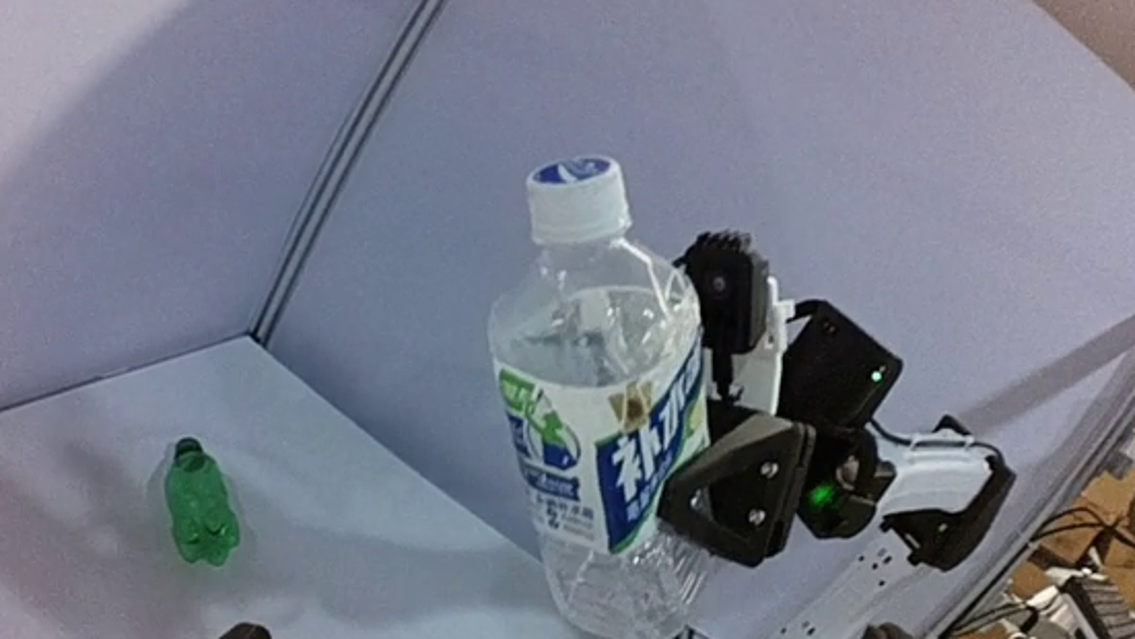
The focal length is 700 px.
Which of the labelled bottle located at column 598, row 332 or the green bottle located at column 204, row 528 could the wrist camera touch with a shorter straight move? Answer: the labelled bottle
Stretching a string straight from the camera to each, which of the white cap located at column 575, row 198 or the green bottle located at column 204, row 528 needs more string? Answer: the green bottle
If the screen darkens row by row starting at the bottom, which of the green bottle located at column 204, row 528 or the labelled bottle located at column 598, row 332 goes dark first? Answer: the green bottle
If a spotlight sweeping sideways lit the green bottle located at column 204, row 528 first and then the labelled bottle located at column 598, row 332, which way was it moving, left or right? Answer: right
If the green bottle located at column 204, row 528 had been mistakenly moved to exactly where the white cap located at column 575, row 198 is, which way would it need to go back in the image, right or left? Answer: left
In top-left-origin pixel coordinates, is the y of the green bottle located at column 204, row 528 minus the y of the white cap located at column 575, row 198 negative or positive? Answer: positive
